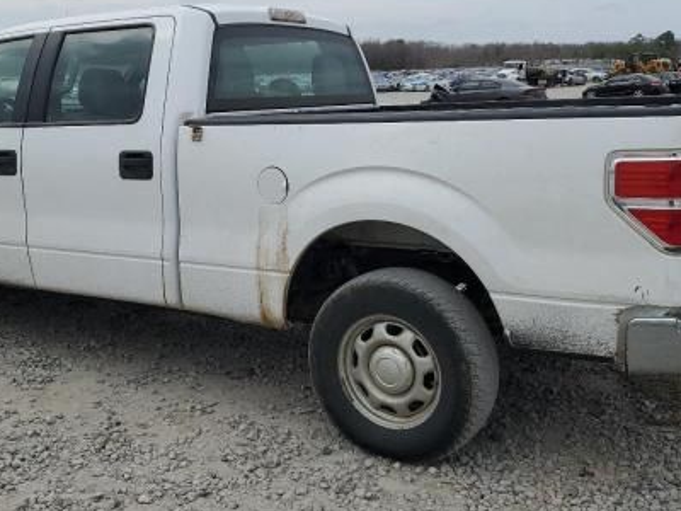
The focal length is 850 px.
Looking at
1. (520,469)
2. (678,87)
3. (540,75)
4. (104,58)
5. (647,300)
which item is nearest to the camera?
(647,300)

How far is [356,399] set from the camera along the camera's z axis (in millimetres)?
3700

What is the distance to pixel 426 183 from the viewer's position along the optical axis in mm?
3387

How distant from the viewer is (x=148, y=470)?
11.9ft

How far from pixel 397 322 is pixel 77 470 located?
1.52m

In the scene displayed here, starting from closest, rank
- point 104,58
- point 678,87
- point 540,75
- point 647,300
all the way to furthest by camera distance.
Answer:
1. point 647,300
2. point 104,58
3. point 678,87
4. point 540,75

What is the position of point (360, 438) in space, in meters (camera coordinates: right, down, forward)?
(0.08, 0.79, 3.70)

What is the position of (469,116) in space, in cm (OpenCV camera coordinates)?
(49, -53, 328)

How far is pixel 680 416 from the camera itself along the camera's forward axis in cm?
416

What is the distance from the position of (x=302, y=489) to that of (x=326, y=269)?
1127mm

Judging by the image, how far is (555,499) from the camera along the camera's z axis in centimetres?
341

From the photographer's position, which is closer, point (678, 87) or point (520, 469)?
point (520, 469)

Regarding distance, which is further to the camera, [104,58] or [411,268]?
[104,58]

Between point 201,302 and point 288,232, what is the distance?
66 cm

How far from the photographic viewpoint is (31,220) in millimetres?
4594

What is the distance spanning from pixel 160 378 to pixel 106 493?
1281mm

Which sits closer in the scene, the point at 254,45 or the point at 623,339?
the point at 623,339

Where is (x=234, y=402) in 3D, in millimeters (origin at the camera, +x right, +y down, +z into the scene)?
(-550, 760, 4374)

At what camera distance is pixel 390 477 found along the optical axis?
3.56 metres

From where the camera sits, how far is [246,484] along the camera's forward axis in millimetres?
3529

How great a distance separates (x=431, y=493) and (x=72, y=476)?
151cm

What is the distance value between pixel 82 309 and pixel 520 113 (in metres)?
3.77

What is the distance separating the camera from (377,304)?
3.53 meters
